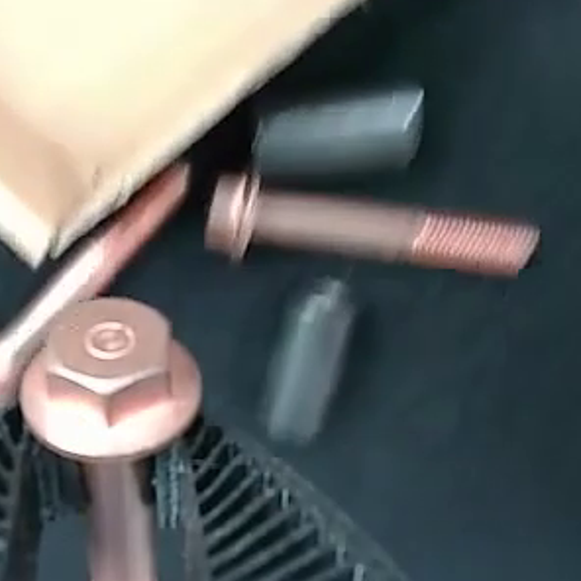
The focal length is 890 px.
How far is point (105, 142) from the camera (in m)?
0.192
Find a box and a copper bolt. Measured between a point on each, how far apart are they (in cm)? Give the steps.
Box: pixel (44, 46), depth ≈ 18.6 cm
Copper bolt: pixel (293, 220), depth ≈ 19.4 cm
Difference in the image plane ≈ 6.4 cm
Depth difference = 19.4 − 18.6 = 0.8 cm
Distance = √(difference in the image plane² + depth difference²) = √(6.4² + 0.8²) = 6.4 cm
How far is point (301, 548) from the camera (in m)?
0.095
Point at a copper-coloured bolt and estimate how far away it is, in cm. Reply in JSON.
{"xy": [110, 389], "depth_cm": 11.1}
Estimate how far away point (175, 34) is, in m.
0.184
